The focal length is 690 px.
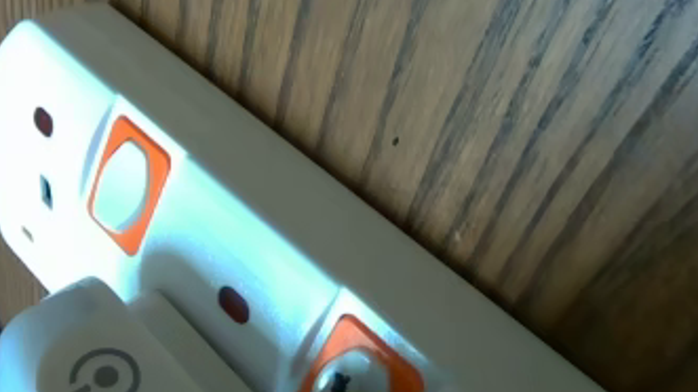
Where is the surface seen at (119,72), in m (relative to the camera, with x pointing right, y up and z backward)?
(-0.042, 0.023, -0.124)

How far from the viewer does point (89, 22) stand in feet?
0.44

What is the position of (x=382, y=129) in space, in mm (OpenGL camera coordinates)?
(5, 10, -106)

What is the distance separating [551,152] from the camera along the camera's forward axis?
0.291 feet

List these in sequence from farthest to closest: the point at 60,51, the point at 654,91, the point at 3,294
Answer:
1. the point at 3,294
2. the point at 60,51
3. the point at 654,91

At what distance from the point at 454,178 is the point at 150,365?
0.170 feet

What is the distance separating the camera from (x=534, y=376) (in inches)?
3.71

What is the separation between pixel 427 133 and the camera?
3.98 inches

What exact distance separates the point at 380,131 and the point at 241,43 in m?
0.03

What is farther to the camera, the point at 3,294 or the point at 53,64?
the point at 3,294

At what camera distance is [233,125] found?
0.394 feet

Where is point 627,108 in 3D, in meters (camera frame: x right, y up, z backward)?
(0.032, 0.010, -0.080)

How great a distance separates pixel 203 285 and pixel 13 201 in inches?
2.64

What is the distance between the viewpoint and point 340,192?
11.3 centimetres

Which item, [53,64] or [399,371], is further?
[53,64]

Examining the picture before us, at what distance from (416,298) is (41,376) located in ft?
0.17

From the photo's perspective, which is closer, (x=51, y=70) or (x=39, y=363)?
(x=39, y=363)

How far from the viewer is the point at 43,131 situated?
0.425ft

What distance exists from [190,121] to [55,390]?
49 mm

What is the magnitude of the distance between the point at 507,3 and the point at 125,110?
68 millimetres

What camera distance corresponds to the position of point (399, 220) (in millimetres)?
111

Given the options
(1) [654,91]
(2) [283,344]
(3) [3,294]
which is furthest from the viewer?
(3) [3,294]

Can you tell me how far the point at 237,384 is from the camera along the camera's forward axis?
0.348 feet
